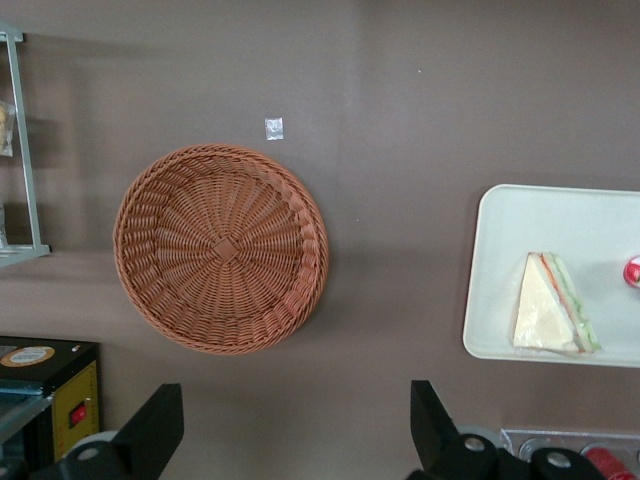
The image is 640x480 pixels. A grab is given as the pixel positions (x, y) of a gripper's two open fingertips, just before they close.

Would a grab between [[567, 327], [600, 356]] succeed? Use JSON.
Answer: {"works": true}

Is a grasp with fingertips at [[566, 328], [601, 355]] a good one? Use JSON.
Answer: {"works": true}

